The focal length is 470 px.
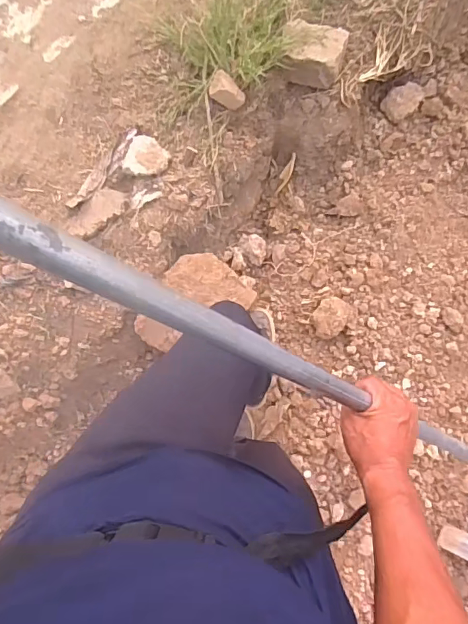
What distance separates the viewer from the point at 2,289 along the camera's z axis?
123.4 cm

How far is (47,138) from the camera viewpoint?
1325 mm

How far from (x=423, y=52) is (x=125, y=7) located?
2.822ft

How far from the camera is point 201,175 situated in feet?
4.115

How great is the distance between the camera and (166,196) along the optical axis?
1249 millimetres

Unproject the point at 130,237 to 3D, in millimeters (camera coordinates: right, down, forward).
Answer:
(-273, -196, 1247)

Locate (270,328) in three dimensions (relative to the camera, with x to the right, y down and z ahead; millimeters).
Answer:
(94, 42, 1212)

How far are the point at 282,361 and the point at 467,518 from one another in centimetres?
113.3

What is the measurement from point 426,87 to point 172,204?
0.848m

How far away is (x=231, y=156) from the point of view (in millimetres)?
1267

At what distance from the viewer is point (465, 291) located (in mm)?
1298

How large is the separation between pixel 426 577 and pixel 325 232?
107.9cm

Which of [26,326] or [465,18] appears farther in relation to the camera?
[465,18]

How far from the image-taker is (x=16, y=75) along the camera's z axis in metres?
1.361

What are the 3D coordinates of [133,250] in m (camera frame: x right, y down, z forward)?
(-0.266, -0.163, 1.245)

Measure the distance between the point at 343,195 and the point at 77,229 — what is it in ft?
2.472

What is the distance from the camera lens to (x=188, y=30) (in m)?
1.256

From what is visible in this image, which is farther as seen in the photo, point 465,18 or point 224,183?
point 465,18

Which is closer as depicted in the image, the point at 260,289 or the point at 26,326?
the point at 26,326

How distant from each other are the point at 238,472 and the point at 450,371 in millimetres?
934

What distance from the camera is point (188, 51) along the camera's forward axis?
4.174ft
